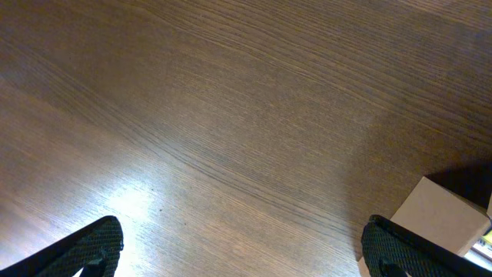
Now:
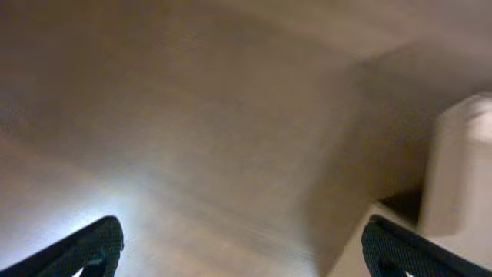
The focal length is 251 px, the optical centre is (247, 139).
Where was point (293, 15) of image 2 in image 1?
out of view
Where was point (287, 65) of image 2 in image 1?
[331, 21]
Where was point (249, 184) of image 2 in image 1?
[286, 153]
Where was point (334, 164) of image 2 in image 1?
[381, 132]
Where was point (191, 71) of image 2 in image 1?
[226, 32]
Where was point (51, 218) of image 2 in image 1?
[94, 183]
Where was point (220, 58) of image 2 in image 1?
[256, 17]
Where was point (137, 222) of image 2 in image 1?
[172, 190]
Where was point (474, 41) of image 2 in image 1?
out of view
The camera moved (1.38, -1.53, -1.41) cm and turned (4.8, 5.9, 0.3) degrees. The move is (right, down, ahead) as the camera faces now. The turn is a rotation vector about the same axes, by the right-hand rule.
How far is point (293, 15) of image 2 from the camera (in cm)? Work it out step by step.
In image 1: out of view, so can't triangulate
Depth ~ 30.2 cm
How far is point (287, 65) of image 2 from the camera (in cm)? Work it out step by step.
In image 1: (331, 21)
Lens distortion: small
Without the rotation = (331, 21) rotated by (-4.8, -5.9, -0.3) degrees = (300, 48)
Parallax in y = 48 - 65 = -17 px
Pixels from centre = 48 - 139 = -91 px
Depth = (focal length * move down - pixels from centre * move ahead) / parallax = (251 * (-1.53) - (-91) * (-1.41)) / (-17) = (-384.03 - 128.31) / (-17) = -512.34 / (-17) = 30.1 cm
